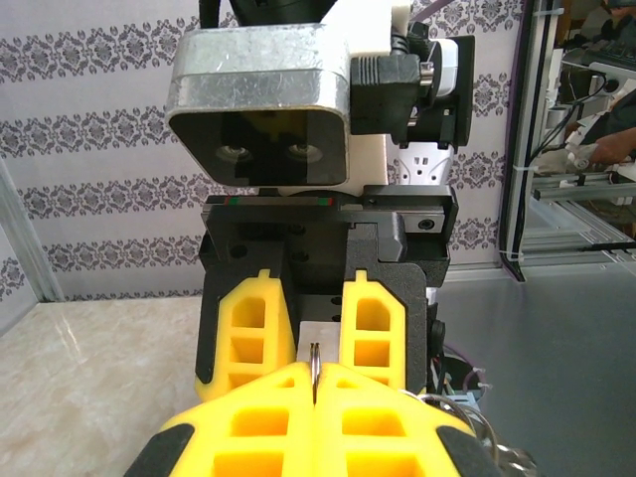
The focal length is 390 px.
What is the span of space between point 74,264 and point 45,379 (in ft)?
1.069

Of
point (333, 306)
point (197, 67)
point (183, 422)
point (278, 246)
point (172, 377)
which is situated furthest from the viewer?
point (172, 377)

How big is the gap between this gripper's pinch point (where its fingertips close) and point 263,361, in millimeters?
30

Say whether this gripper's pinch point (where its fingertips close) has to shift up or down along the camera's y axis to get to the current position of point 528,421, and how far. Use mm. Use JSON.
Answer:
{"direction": "down", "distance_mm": 188}

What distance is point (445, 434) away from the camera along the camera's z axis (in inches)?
2.43

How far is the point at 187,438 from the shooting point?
61 mm

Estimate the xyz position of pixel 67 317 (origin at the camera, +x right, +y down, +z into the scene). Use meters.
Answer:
(-0.496, 0.154, 0.786)

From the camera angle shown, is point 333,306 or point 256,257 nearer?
point 256,257

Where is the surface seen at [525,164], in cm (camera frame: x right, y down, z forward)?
(37.9, -13.7, 68.8)

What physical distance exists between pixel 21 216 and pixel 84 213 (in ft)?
0.461

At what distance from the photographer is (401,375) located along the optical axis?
112 millimetres

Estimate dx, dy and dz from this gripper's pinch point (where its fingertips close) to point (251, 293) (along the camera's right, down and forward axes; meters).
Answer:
(-0.020, -0.017, 0.034)

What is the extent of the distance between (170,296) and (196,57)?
0.884m

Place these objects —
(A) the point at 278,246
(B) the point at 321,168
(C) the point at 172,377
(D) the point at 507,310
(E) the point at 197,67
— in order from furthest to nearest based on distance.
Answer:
1. (D) the point at 507,310
2. (C) the point at 172,377
3. (A) the point at 278,246
4. (B) the point at 321,168
5. (E) the point at 197,67

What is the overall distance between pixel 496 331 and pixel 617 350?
163mm

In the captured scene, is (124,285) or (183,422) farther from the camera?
(124,285)

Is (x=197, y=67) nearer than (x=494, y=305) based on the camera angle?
Yes

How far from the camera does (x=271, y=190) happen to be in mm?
153

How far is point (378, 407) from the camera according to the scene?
72 millimetres

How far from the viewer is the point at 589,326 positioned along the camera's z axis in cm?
61.7

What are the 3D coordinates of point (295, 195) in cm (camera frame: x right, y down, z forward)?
(-0.6, -1.8, 15.0)

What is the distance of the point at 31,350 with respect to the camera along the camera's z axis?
703 millimetres

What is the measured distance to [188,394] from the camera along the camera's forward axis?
574 mm

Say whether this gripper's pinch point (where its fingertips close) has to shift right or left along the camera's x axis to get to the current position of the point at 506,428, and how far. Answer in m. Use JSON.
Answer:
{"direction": "right", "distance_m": 0.238}

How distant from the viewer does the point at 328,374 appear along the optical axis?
8.4 cm

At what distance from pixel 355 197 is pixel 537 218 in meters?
1.002

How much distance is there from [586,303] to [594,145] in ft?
2.198
